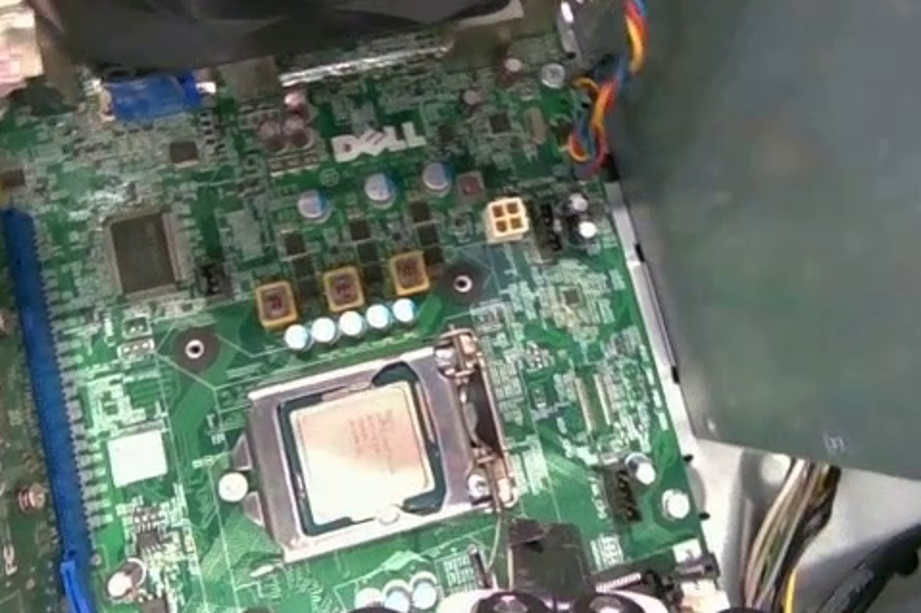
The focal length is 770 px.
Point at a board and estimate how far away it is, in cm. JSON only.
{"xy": [212, 183], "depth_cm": 21.4}
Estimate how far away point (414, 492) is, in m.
0.202
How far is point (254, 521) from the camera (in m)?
0.200
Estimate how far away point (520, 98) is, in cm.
23.3
